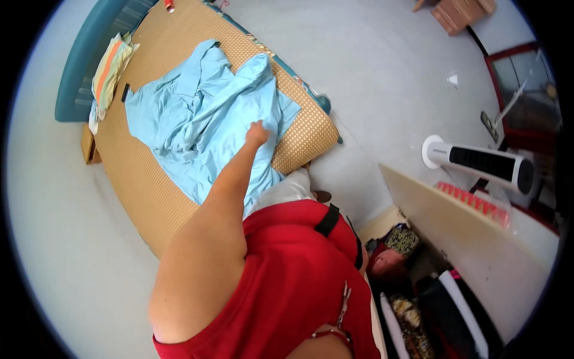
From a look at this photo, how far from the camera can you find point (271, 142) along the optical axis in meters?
0.789

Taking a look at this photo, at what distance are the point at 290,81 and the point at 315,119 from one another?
8.58 inches

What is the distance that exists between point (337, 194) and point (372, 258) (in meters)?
0.574

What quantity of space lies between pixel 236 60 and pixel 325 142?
0.631 meters

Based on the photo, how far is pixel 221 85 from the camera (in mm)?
796

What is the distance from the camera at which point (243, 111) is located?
727mm

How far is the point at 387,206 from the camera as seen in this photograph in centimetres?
125.9

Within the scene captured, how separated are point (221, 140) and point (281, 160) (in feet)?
0.985

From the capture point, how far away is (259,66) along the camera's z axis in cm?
68.0

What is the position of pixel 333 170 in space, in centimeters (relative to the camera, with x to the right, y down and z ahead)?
(34.0, 0.7, 133.1)

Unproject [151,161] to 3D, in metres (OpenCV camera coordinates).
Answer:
(-0.926, -0.059, 0.997)

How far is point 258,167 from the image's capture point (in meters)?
0.822

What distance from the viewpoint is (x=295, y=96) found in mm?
805

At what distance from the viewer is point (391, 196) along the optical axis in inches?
48.22

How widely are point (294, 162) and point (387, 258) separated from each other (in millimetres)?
967

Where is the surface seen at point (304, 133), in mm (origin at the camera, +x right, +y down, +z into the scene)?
(75, -163, 822)

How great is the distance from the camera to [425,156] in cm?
111.8
